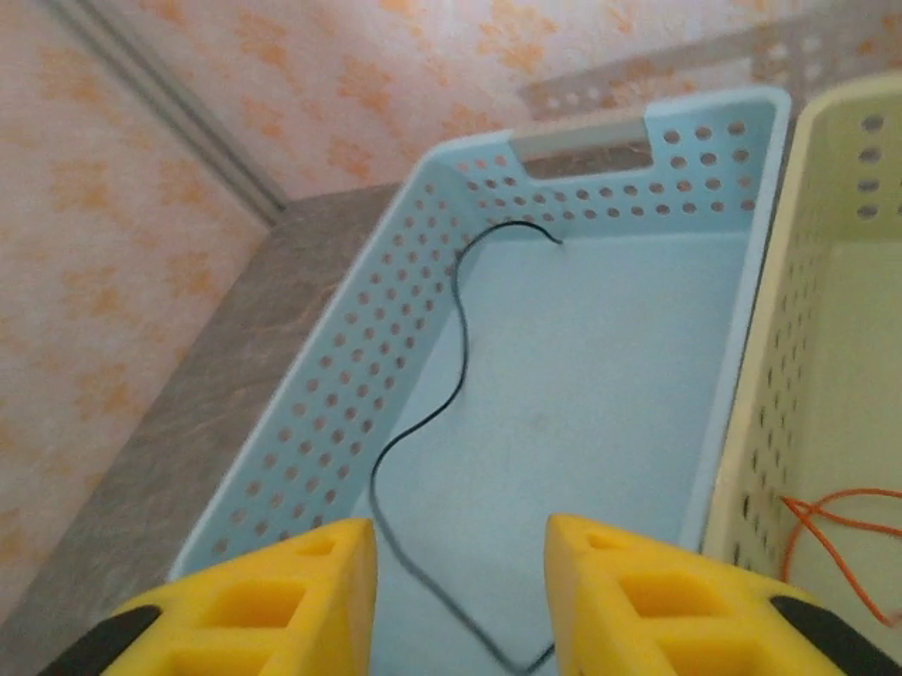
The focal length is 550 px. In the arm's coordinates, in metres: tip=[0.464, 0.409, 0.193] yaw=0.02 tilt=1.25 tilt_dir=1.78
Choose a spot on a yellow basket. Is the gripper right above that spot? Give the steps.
Yellow basket: at (815, 423)
Where the gripper would land: below the image
Gap right in the image ~ 0.083 m
Gap up in the image ~ 0.089 m
Image right, in the arm's axes = (cos(yaw), sin(yaw)) = (cos(0.02), sin(0.02)) = (1.000, 0.020)
Image up, in the arm's axes = (-sin(yaw), cos(yaw)) = (-0.020, 1.000)
Move = gap right * image right + gap up * image up = 0.083 * (1.000, 0.020) + 0.089 * (-0.020, 1.000) = (0.081, 0.091) m
Goal = tip + move = (0.464, 0.409) + (0.081, 0.091) = (0.545, 0.500) m
Distance to move = sqrt(0.081**2 + 0.091**2) = 0.122 m
Lined up (within 0.02 m)? 0.122 >= 0.02, so no
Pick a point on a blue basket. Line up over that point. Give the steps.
Blue basket: at (589, 411)
Where the gripper would land: below the image
Gap right in the image ~ -0.009 m
Gap up in the image ~ 0.125 m
Image right, in the arm's axes = (cos(yaw), sin(yaw)) = (cos(0.02), sin(0.02)) = (1.000, 0.020)
Image up, in the arm's axes = (-sin(yaw), cos(yaw)) = (-0.020, 1.000)
Move = gap right * image right + gap up * image up = -0.009 * (1.000, 0.020) + 0.125 * (-0.020, 1.000) = (-0.011, 0.125) m
Goal = tip + move = (0.464, 0.409) + (-0.011, 0.125) = (0.453, 0.534) m
Distance to move = sqrt((-0.011)**2 + 0.125**2) = 0.125 m
Already lined up (within 0.02 m)? 0.125 >= 0.02, so no
